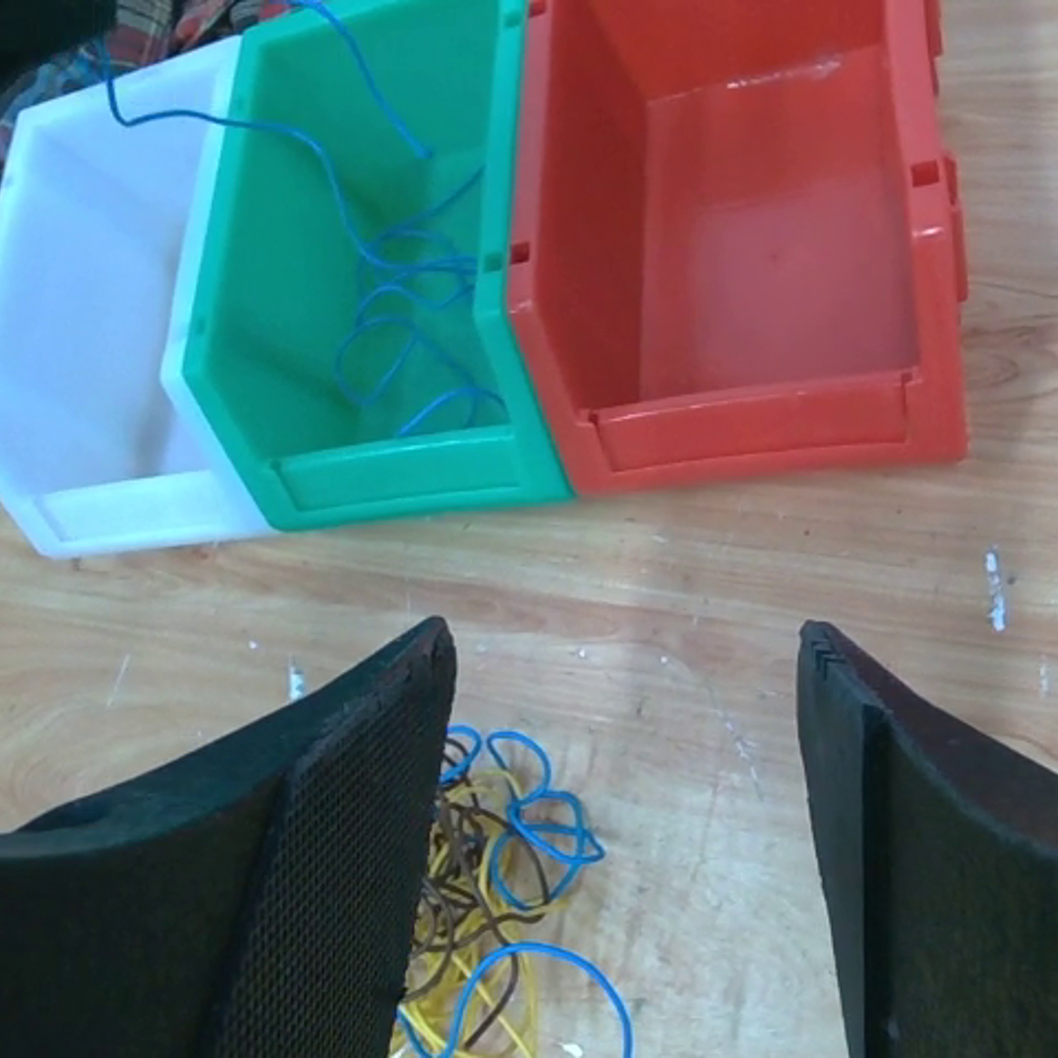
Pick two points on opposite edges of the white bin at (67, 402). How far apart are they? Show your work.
True size ≈ 18.5 cm
Edge pixels: (58, 100), (116, 551)
Apparent size = √((116 − 58)² + (551 − 100)²) = 455 px
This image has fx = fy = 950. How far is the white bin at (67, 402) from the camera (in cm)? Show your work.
Depth = focal length × true size / apparent size = 950 × 18.5 / 455 = 38.6 cm
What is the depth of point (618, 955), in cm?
28.6
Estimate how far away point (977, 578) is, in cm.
27.9
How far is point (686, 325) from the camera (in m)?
0.334
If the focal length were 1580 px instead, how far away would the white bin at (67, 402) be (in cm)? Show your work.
Depth = focal length × true size / apparent size = 1580 × 18.5 / 455 = 64.2 cm
